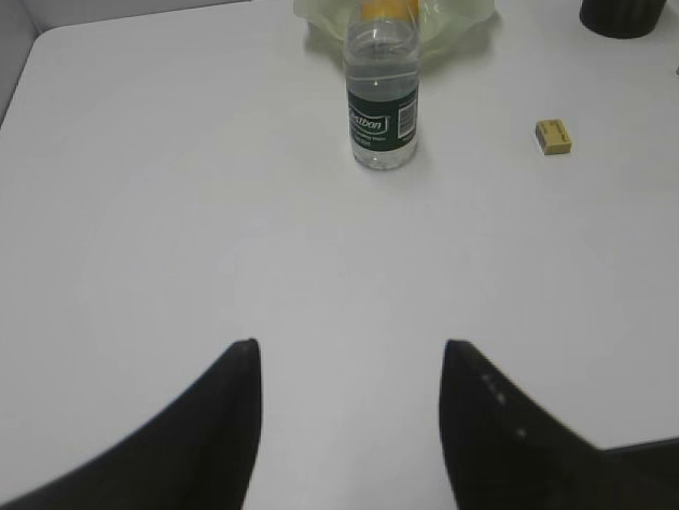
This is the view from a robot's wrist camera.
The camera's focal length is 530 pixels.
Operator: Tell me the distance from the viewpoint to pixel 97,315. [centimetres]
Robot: It's 39.6 centimeters away.
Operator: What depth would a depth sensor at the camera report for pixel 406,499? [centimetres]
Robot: It's roughly 30.9 centimeters from the lens.
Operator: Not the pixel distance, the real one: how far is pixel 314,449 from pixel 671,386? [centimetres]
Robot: 22.6 centimeters
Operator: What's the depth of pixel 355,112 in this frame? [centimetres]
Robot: 42.2 centimeters from the camera.
